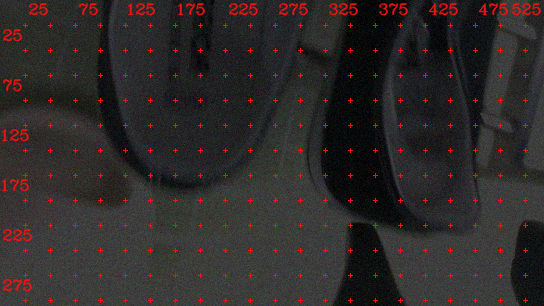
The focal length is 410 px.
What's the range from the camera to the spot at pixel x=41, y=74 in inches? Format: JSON {"result_in": 10.2}
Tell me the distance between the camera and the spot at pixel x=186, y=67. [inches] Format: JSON {"result_in": 7.0}
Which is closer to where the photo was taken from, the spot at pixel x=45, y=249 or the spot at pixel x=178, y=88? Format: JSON {"result": "spot at pixel x=178, y=88"}
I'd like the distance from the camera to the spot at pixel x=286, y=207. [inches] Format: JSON {"result_in": 11.7}
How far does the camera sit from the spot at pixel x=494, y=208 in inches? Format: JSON {"result_in": 13.3}
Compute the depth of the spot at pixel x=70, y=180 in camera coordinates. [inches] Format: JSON {"result_in": 8.7}
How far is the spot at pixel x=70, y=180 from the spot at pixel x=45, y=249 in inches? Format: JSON {"result_in": 1.5}
